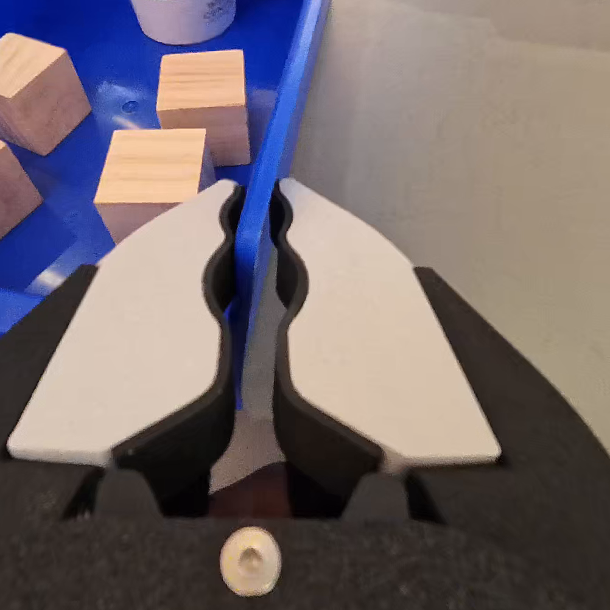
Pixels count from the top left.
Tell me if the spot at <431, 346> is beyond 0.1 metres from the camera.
Nope.
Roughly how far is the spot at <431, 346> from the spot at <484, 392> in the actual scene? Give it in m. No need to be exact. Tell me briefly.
Just about 0.01 metres.
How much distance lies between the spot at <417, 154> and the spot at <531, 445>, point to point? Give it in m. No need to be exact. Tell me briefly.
I get 0.19 metres.
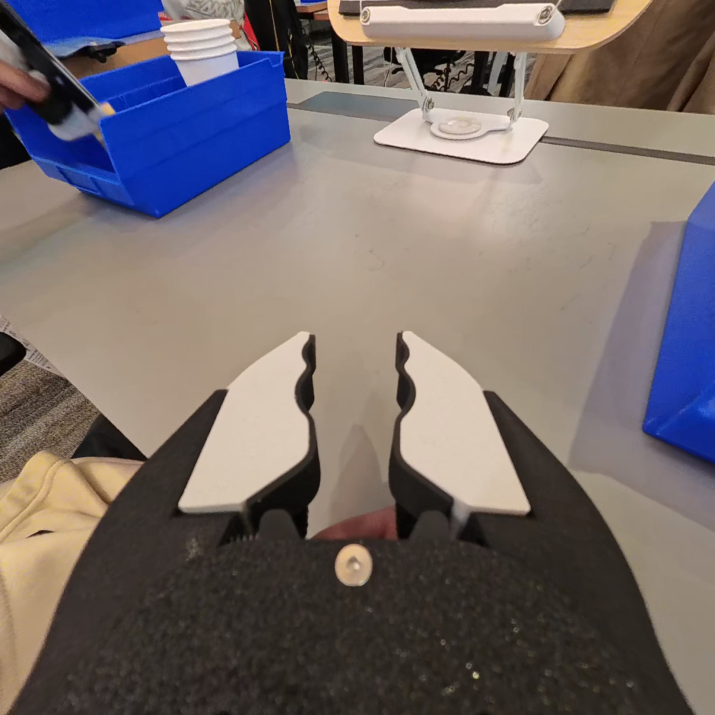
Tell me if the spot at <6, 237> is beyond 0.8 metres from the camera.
Nope.
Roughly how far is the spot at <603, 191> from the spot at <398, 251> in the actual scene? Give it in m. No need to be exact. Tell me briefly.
Just about 0.25 metres.
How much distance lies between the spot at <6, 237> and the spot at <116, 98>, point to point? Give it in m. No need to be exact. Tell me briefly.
I get 0.25 metres.
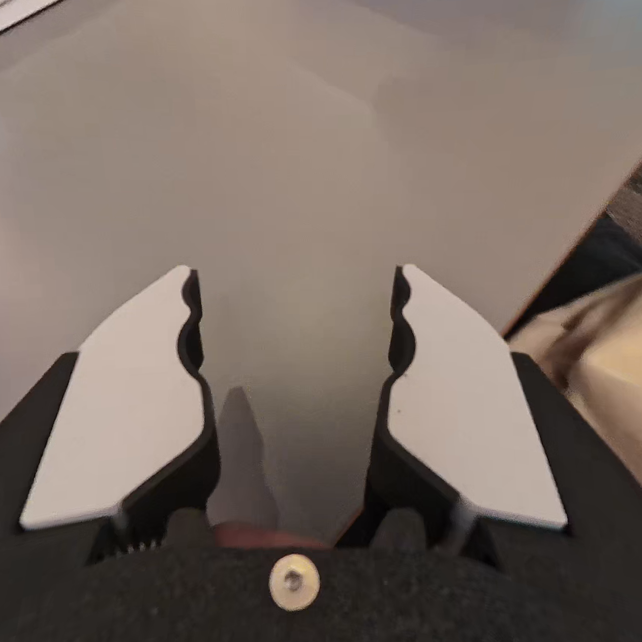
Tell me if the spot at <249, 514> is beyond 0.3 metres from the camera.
Nope.
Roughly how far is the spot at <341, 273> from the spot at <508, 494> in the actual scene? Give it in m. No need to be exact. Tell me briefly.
Just about 0.14 metres.
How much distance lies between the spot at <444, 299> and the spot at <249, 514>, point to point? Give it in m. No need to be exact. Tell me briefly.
I get 0.10 metres.
